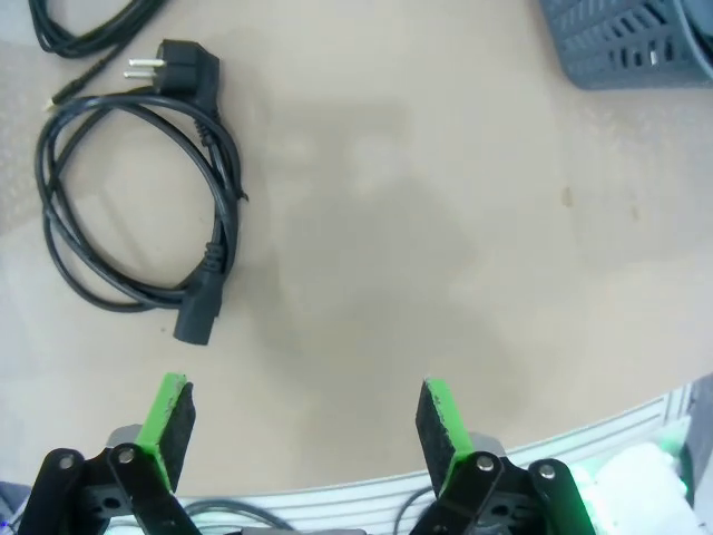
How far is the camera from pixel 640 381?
10.74 inches

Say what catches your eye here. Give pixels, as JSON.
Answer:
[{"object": "coiled power cable", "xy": [202, 304]}]

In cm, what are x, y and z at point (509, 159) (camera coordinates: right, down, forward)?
(9.1, -7.1, 22.6)

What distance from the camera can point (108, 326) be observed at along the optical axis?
26.2 centimetres

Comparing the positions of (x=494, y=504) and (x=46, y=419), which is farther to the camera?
(x=46, y=419)

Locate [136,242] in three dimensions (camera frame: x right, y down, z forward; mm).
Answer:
(-148, -24, 243)

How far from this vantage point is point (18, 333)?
0.27 m

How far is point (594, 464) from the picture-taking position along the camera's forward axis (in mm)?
480

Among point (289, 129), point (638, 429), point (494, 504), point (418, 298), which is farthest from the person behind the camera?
point (638, 429)

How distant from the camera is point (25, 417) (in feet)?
0.97

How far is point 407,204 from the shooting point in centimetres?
23.6

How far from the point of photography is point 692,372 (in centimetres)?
27.2

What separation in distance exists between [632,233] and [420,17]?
7.89 inches

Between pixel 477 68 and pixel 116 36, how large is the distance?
0.23m

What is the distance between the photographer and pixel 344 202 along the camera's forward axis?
23.6 centimetres

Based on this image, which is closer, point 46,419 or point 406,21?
point 406,21

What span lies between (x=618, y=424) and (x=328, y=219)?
19.75 inches

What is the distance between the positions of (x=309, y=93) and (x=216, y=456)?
278 millimetres
